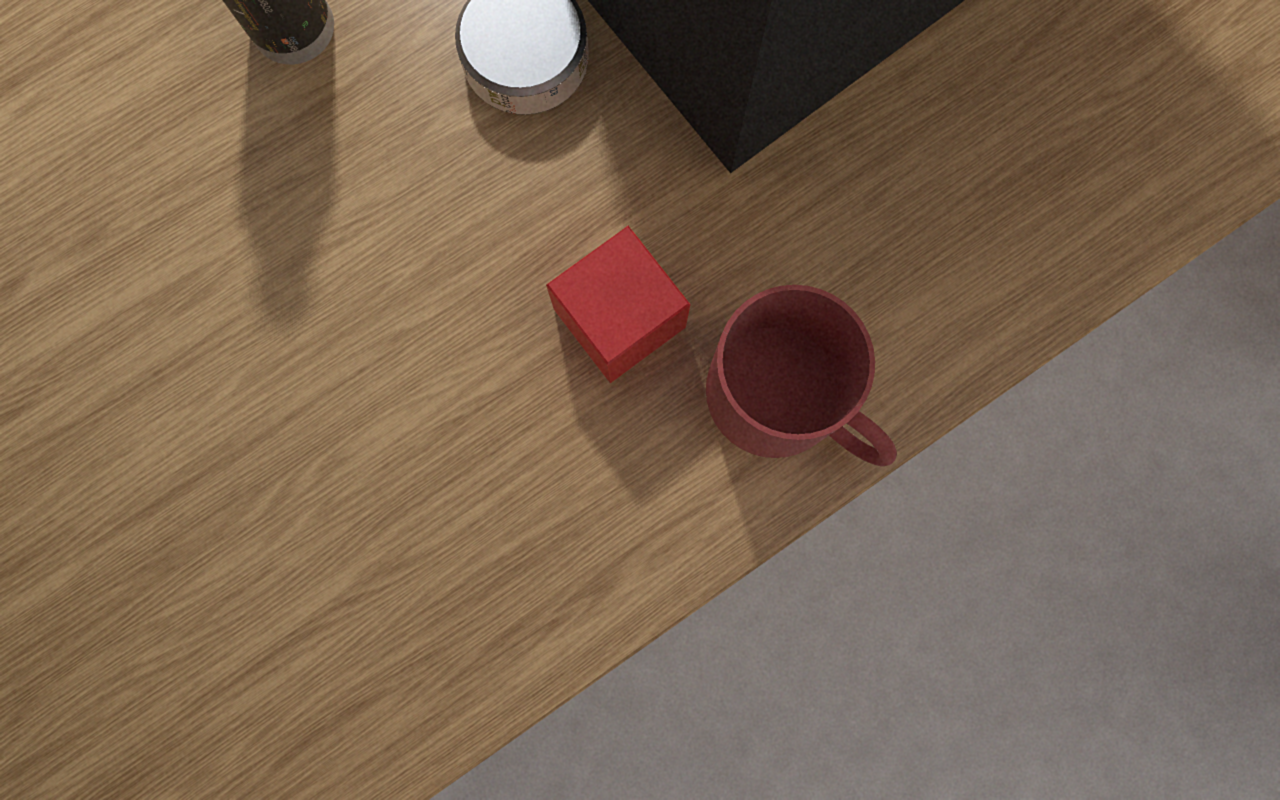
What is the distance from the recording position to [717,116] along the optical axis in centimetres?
62.3

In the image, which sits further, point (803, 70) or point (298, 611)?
point (298, 611)

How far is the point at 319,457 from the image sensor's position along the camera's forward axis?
0.640 metres

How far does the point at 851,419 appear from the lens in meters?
0.564

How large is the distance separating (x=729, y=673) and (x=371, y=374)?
1.028m

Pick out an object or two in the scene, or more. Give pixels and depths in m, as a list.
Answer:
- mug [795,376]: 0.645 m

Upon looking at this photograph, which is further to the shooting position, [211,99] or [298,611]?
[211,99]

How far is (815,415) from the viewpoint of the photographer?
0.641 meters

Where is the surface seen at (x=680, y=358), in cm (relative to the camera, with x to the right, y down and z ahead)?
(2.6, -2.7, 65.1)

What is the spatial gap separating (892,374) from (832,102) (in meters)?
0.189

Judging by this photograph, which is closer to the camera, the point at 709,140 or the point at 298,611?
the point at 298,611

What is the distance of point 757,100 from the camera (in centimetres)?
57.8

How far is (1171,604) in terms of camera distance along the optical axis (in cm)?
154.9

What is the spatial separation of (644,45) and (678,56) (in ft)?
0.159

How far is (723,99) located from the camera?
23.49 inches

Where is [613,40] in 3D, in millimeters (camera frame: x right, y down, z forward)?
(-18, -244, 687)

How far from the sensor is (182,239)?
66.3 centimetres

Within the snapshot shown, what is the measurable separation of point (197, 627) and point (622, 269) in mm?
341
